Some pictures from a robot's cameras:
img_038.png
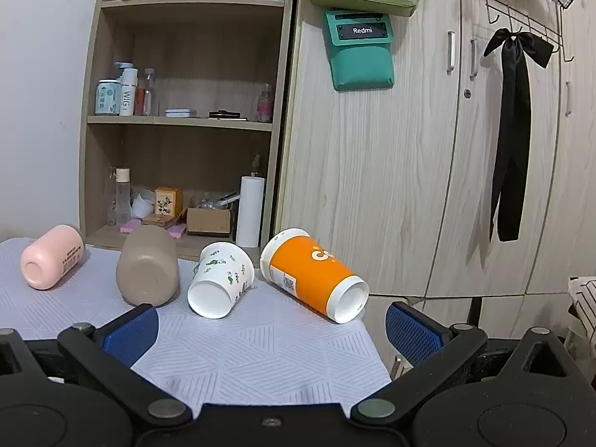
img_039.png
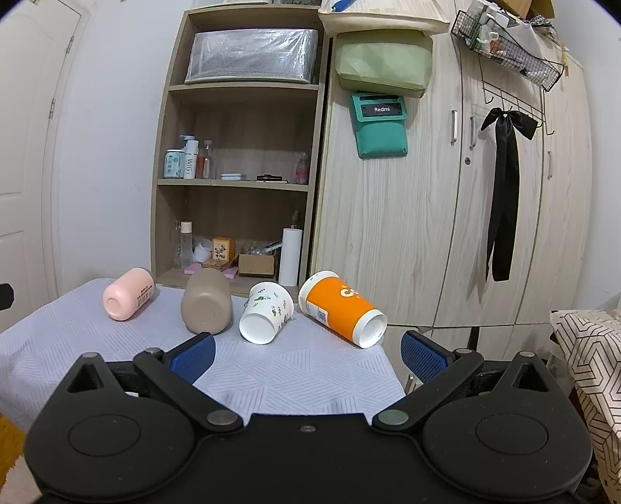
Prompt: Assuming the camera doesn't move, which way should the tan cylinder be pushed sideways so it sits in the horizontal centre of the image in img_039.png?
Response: right

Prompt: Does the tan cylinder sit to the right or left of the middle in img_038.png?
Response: left

